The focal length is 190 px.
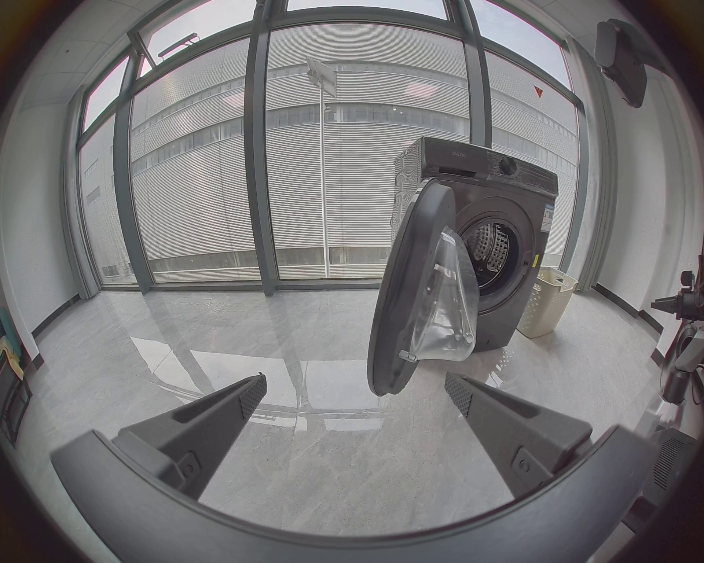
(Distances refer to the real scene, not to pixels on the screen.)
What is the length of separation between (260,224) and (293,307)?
1.866ft

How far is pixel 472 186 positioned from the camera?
0.474m

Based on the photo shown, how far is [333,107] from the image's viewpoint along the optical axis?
0.942 metres

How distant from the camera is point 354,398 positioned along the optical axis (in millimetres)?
626

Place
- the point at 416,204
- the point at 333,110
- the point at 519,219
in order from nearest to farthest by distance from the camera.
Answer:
the point at 416,204 → the point at 519,219 → the point at 333,110

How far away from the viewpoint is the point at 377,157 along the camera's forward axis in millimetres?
1090

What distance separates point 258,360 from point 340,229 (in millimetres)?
948

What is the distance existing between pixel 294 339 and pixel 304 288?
1.740 ft

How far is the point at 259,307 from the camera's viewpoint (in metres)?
1.178

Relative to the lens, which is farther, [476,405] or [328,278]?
[328,278]

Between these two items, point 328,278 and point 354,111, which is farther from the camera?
point 328,278

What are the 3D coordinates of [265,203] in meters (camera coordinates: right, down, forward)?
(-0.564, -0.509, 1.129)

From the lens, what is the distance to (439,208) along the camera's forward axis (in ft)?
0.753

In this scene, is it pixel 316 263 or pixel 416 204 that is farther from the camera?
pixel 316 263

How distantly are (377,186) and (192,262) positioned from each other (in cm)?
162.6

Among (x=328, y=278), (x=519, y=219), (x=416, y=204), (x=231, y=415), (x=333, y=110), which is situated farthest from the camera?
(x=328, y=278)

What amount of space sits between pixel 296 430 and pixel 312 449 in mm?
85

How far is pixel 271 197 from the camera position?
1174 mm

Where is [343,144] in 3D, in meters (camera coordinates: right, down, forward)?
(-0.050, -0.870, 1.051)

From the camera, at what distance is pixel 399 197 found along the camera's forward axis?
731 mm

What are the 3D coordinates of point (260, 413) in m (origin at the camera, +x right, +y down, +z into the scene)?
(-0.319, 0.467, 0.548)

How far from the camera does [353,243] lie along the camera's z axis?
133.9 cm

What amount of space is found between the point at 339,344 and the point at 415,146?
0.855m
